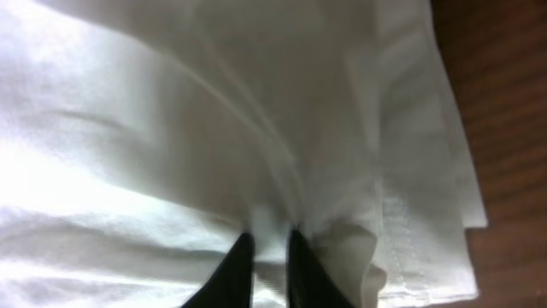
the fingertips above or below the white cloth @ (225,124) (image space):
below
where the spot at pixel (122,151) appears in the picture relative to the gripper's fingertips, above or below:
above
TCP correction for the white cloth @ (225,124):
left: 1.2 cm; up: 4.6 cm
